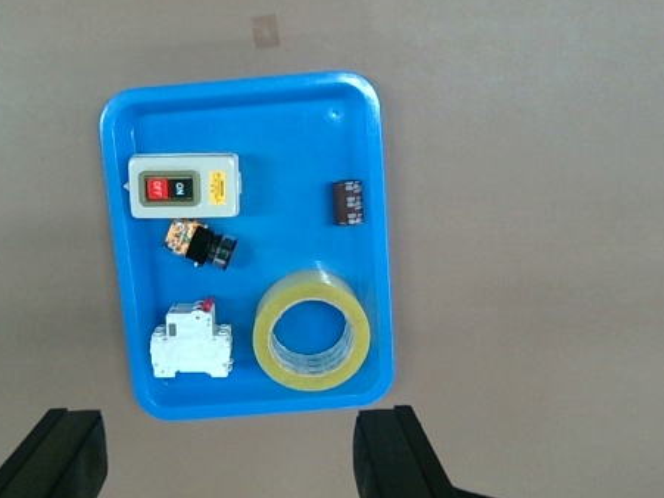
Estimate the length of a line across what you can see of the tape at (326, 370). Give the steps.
True size ≈ 10.9 cm
Edges: (253, 330), (368, 330)
Size in pixels = 368 − 253 = 115 px
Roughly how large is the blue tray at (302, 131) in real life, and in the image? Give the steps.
True size ≈ 33.2 cm
Edges: (236, 79), (264, 413)
Size in pixels = √((264 − 236)² + (413 − 79)²) = 335 px
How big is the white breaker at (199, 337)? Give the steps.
True size ≈ 7.9 cm
Edges: (150, 339), (231, 337)
Size in pixels = √((231 − 150)² + (339 − 337)²) = 81 px
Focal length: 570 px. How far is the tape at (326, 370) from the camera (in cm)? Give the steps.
Distance = focal length × true size ÷ size in pixels = 570 × 10.9 ÷ 115 = 54.0 cm
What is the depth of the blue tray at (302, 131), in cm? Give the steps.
Distance = focal length × true size ÷ size in pixels = 570 × 33.2 ÷ 335 = 56.5 cm
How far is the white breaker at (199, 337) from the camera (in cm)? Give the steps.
Distance = focal length × true size ÷ size in pixels = 570 × 7.9 ÷ 81 = 55.6 cm
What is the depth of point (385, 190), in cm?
57.2
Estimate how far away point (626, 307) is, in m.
0.591
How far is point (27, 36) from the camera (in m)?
0.548
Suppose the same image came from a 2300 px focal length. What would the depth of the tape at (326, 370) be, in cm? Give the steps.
Distance = focal length × true size ÷ size in pixels = 2300 × 10.9 ÷ 115 = 218.0 cm
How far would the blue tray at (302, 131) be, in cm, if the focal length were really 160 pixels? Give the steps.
Distance = focal length × true size ÷ size in pixels = 160 × 33.2 ÷ 335 = 15.9 cm
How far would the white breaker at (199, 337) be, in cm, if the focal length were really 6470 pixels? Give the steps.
Distance = focal length × true size ÷ size in pixels = 6470 × 7.9 ÷ 81 = 631.0 cm
